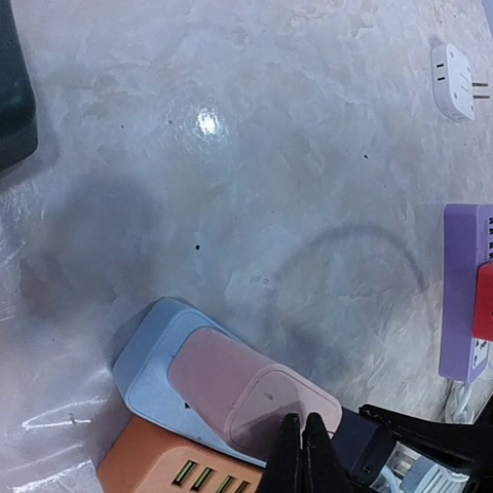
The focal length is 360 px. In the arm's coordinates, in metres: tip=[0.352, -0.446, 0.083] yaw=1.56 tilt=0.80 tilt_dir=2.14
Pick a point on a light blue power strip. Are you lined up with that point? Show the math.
Light blue power strip: at (150, 397)
Where the gripper would land if it went straight down: (191, 358)
Error right in the picture: about -0.028 m
Error up in the picture: about -0.002 m
Picture right, in the arm's axes = (cos(yaw), sin(yaw)) = (cos(1.56), sin(1.56)) = (0.011, 1.000)
Picture up, in the arm's axes = (-sin(yaw), cos(yaw)) = (-1.000, 0.011)
Move = error right * picture right + error up * picture up = -0.028 * (0.011, 1.000) + (-0.002) * (-1.000, 0.011) = (0.002, -0.028) m
Target = tip + move = (0.352, -0.446) + (0.002, -0.028) = (0.354, -0.474) m
Distance to move = sqrt(0.002^2 + (-0.028)^2) = 0.028 m
Lined up (within 0.02 m)? 0.028 >= 0.02, so no
